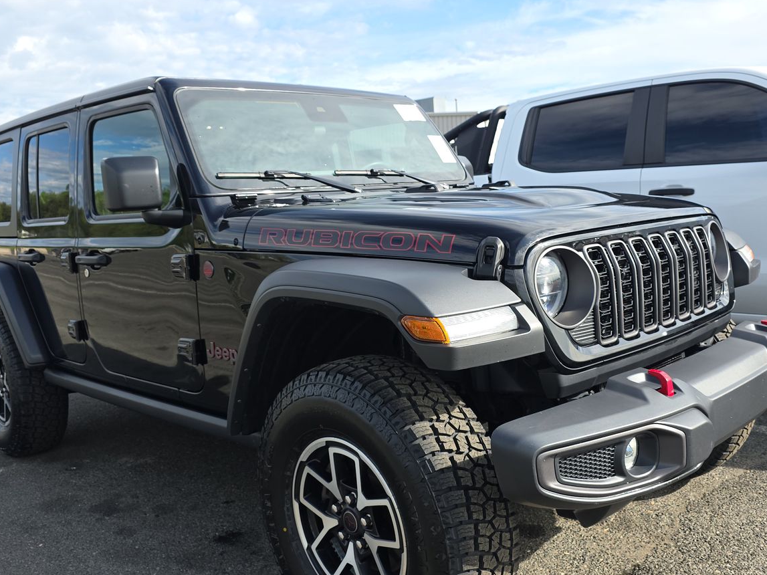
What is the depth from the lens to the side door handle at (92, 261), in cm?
300.3
